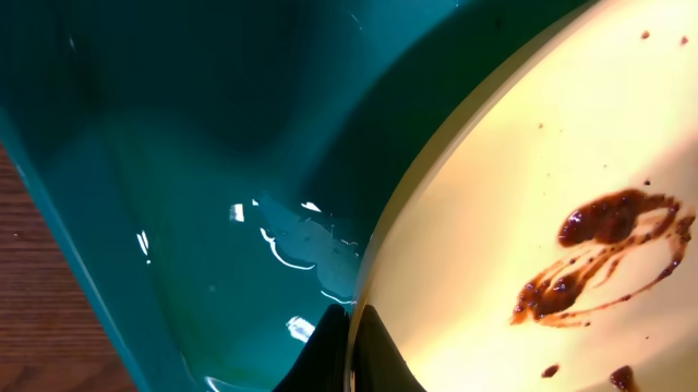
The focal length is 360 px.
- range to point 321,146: 102 mm
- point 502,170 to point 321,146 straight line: 49 mm
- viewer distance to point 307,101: 95 mm
